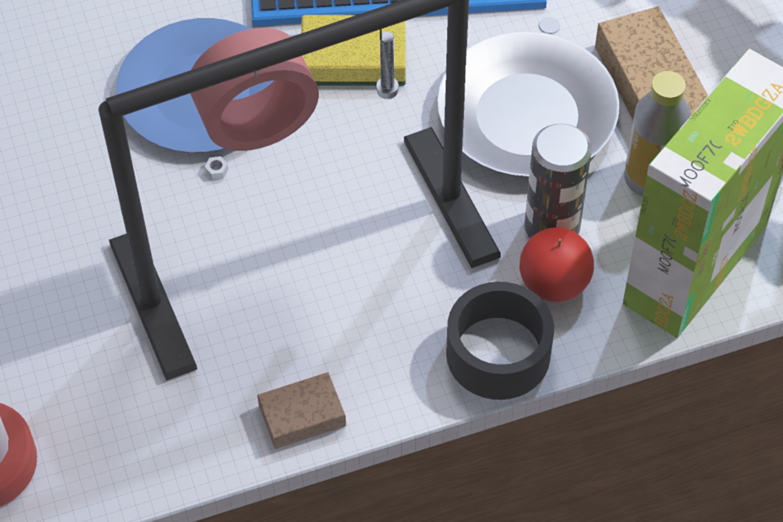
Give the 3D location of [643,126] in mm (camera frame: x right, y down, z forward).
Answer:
(230, -123, 1709)

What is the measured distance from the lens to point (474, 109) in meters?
1.841

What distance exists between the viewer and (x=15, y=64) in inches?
74.03

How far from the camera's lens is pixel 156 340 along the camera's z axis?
1.693m

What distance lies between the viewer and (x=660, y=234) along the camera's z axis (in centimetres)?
160.1

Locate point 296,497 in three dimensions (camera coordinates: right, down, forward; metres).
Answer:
(-0.127, 0.316, 2.501)

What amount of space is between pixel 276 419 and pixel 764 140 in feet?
1.588

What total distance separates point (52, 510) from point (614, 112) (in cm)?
65.6

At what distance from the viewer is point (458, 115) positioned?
1.663 m

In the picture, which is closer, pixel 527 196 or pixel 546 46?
pixel 527 196

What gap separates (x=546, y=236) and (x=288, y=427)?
0.960 feet

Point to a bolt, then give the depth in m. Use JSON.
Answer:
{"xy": [387, 68], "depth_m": 1.570}

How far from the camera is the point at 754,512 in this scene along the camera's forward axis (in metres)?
2.485

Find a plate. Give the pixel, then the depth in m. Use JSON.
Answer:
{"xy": [531, 97], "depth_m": 1.850}

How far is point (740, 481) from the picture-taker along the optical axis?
2509 millimetres

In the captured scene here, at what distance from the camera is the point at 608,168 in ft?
5.931

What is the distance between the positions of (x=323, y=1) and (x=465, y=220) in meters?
0.300

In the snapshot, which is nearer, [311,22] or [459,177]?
[459,177]

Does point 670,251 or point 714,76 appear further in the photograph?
point 714,76
